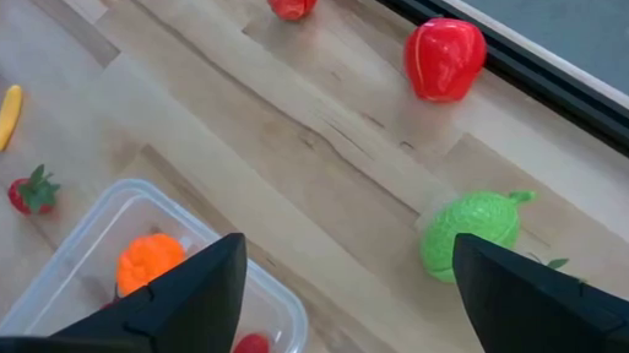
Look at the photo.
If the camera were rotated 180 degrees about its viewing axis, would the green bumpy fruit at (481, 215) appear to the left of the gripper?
yes
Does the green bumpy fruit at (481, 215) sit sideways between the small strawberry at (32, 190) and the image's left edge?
no
